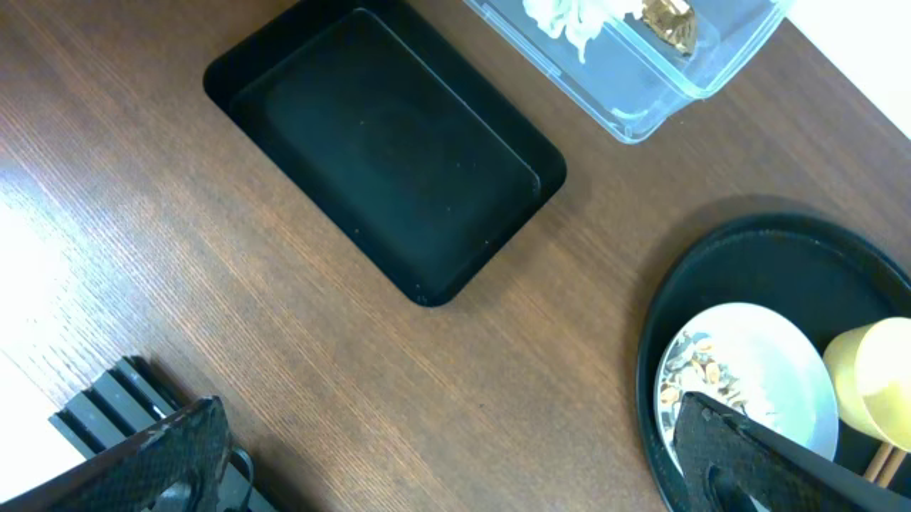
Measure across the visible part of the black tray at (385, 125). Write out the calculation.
Actual size ≈ 19.1 cm
Opposite edges: (311, 200), (457, 54)
Size in the image = √((457 − 311)² + (200 − 54)²) = 206 px
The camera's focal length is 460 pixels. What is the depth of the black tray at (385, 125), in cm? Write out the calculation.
Depth = focal length × actual size / size in the image = 460 × 19.1 / 206 = 42.7 cm
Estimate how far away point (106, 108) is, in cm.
37.9
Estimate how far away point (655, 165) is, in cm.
46.9
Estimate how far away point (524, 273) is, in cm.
42.0
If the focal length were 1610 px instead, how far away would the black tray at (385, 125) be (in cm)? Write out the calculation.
Depth = focal length × actual size / size in the image = 1610 × 19.1 / 206 = 149.3 cm
